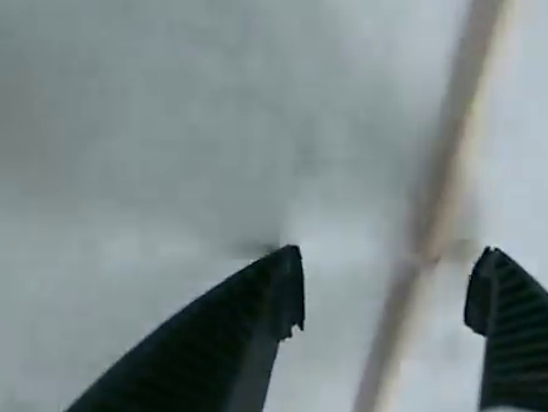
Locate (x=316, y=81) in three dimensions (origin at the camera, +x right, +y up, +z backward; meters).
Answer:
(0.009, 0.027, -0.123)

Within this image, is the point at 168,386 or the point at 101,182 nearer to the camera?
the point at 168,386

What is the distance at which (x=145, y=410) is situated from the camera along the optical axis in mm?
88

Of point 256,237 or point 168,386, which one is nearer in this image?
point 168,386

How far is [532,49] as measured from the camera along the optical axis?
11.7cm

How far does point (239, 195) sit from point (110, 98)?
3.5 centimetres

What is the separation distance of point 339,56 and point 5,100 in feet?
0.238

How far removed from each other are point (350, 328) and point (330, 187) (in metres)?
0.039

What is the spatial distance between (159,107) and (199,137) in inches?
0.42

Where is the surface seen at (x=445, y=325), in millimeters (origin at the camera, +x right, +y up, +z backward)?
(44, -31, -144)

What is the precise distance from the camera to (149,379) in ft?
0.308

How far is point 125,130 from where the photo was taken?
0.130m

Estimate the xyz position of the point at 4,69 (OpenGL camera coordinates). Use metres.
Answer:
(-0.057, 0.029, -0.126)

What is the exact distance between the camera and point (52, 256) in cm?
14.3

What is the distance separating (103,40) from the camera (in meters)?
0.123

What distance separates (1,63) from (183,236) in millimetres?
53

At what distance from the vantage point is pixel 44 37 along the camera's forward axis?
0.404 feet

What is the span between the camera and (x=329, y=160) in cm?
12.9

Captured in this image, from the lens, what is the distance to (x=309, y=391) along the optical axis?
15.5 centimetres
